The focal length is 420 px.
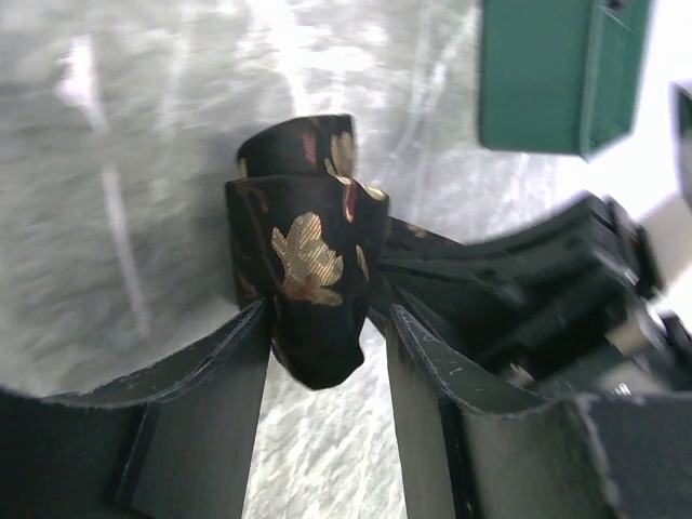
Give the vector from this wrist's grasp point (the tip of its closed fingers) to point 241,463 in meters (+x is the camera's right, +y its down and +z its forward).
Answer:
(-0.021, 0.035, -0.039)

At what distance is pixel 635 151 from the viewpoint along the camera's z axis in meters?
0.565

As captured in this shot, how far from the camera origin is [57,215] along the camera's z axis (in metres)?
0.128

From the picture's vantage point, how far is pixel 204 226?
0.168 m

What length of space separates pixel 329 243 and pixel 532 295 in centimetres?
8.1

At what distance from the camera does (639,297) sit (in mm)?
139

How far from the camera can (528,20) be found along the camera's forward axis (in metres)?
0.302

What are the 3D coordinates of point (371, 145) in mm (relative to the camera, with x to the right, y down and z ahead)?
(16, -68, 245)

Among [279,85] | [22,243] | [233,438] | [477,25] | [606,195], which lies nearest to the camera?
[233,438]

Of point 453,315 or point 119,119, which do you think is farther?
point 453,315

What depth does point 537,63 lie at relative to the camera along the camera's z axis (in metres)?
0.305

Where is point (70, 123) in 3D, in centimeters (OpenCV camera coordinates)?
(-8.3, -4.2, 12.7)

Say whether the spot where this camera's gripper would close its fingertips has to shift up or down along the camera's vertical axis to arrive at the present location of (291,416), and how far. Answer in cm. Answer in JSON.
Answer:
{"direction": "down", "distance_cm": 6.6}

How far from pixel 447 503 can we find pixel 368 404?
0.738 ft

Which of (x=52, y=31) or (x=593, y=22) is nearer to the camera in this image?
(x=52, y=31)

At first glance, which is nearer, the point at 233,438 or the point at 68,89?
the point at 233,438

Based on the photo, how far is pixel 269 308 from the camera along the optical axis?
0.474 feet

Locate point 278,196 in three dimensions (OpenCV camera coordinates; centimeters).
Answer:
(-2.0, -2.0, 13.1)

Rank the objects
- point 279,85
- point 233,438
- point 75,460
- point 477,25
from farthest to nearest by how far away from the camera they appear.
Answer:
point 477,25, point 279,85, point 233,438, point 75,460

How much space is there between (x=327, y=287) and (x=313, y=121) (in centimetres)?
5.3

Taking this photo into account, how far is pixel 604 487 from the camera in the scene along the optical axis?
0.030m

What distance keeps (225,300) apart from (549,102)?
271 millimetres

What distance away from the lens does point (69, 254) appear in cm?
13.2

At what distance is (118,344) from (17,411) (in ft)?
0.393

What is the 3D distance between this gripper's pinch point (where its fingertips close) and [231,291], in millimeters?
55

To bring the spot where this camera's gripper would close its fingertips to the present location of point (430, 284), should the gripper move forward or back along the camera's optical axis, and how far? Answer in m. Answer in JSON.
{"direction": "forward", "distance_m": 0.035}

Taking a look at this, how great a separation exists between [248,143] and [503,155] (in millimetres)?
341
